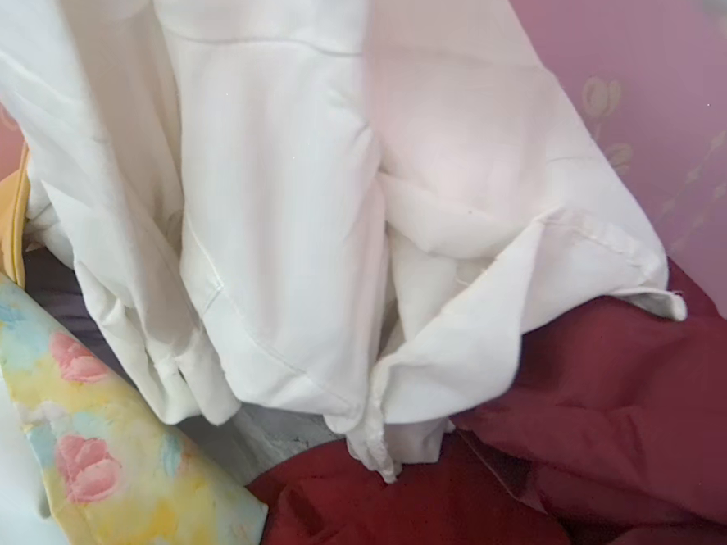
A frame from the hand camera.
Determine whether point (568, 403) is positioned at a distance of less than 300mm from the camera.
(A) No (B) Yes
(B) Yes

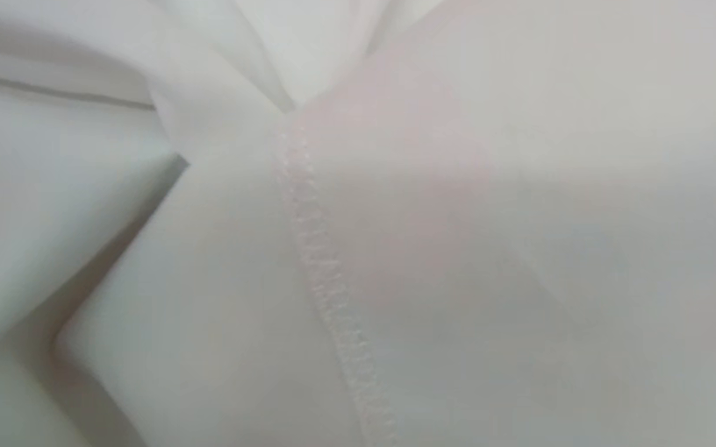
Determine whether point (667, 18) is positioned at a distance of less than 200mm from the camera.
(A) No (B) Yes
(B) Yes

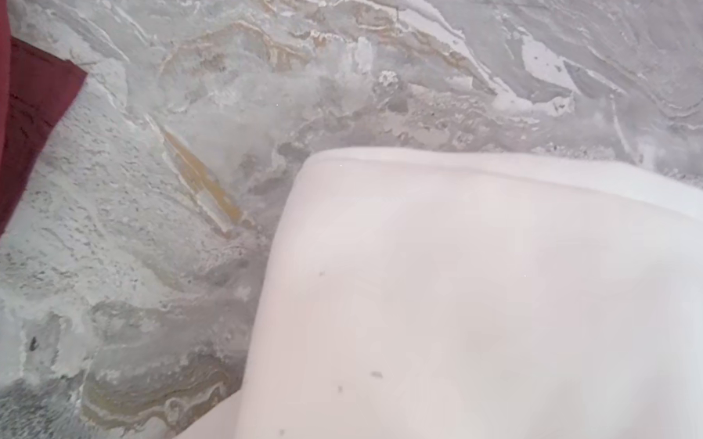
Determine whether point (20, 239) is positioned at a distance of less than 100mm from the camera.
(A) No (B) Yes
(A) No

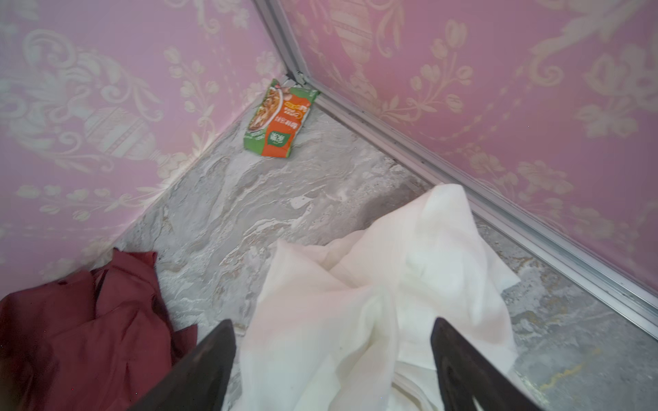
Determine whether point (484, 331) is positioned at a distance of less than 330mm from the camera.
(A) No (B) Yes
(B) Yes

